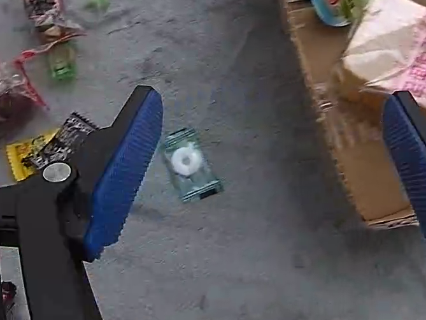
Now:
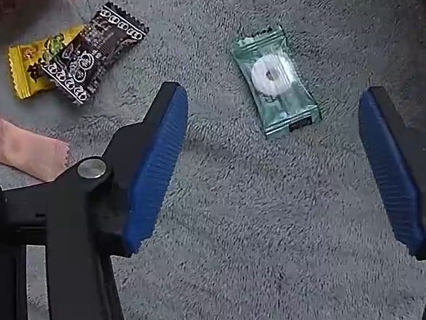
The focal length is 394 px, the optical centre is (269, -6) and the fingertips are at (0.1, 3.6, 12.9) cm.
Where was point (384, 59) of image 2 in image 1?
[269, 144]
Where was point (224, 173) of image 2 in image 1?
[155, 227]
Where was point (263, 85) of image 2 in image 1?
[180, 168]
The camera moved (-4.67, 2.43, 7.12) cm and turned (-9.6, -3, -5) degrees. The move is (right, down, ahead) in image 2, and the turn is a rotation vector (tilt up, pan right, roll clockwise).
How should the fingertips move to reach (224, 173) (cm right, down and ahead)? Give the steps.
In image 1: (155, 227)
Lens distortion: too large to triangulate
Depth by eye ~ 15.0 cm
Right of the camera ~ -1.8 cm
Down from the camera ~ 7.4 cm
Offset = (right, down, depth) - fingertips = (-1.8, 7.4, 15.0) - (0.1, 3.6, 12.9) = (-1.9, 3.8, 2.1) cm
Between the fingers? no
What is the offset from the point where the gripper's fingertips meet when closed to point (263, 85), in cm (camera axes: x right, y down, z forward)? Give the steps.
In image 1: (180, 168)
Lens distortion: too large to triangulate
Depth by eye ~ 16.4 cm
Right of the camera = (x - centre x) * depth / focal length = (263 - 269) * 16.4 / 394 = -0.2 cm
Down from the camera = (y - centre y) * depth / focal length = (85 - (-6)) * 16.4 / 394 = 3.8 cm
Offset = (right, down, depth) - fingertips = (-0.2, 3.8, 16.4) - (0.1, 3.6, 12.9) = (-0.3, 0.2, 3.5) cm
Between the fingers? no
